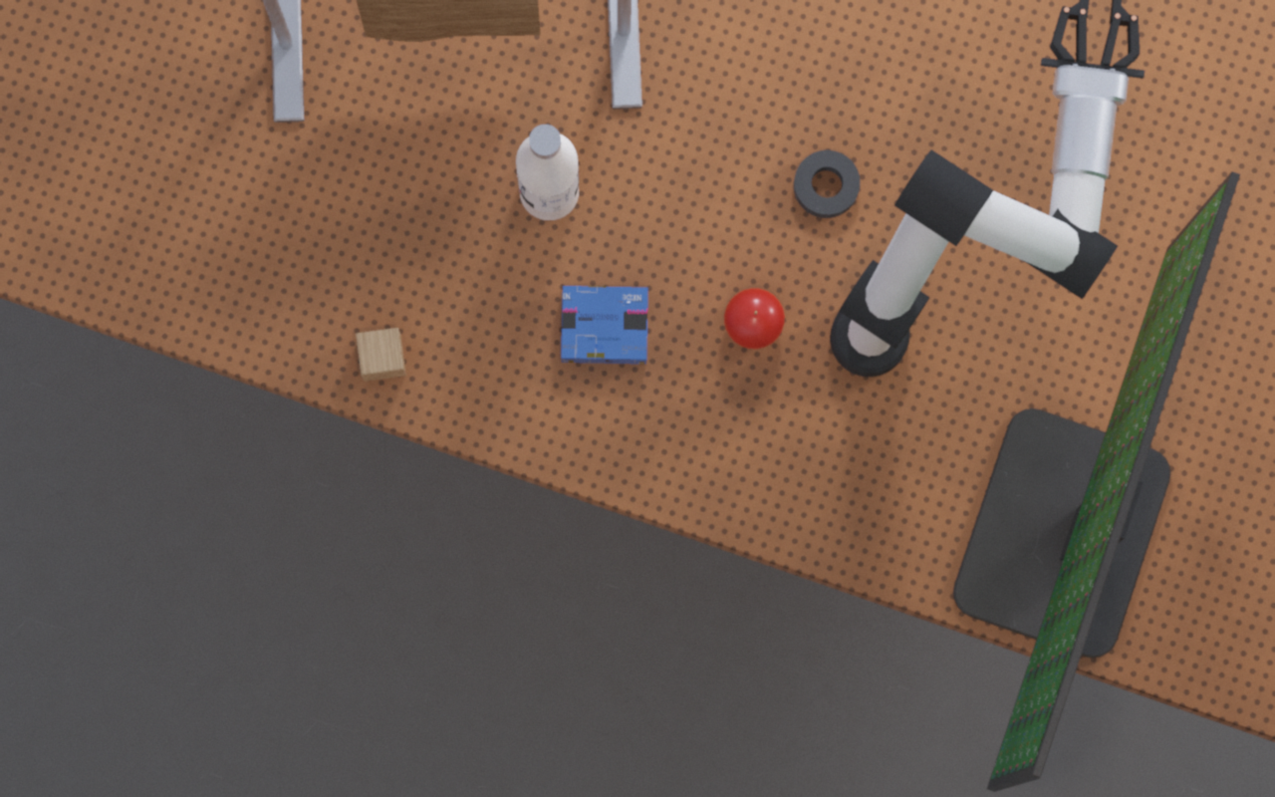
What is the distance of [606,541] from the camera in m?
4.106

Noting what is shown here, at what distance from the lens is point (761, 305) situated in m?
3.324

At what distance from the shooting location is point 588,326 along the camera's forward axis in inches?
131.77

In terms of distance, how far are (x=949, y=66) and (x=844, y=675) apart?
0.952 metres

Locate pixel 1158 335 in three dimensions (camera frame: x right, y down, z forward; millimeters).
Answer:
(472, -57, 3030)

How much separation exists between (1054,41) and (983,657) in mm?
1213

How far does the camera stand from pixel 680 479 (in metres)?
3.352

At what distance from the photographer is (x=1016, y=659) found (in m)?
4.088

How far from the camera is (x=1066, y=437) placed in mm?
3351

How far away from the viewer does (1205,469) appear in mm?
3358

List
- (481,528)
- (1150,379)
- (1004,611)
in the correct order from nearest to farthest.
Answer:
(1150,379) → (1004,611) → (481,528)

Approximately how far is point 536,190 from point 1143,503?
681mm

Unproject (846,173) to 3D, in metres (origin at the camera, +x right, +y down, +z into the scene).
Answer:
(0.211, -0.227, 3.381)

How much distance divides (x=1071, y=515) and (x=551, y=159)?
2.088 feet

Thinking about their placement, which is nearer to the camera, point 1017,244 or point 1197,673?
point 1017,244

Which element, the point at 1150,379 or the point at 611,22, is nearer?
the point at 1150,379

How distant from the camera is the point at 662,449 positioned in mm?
3356
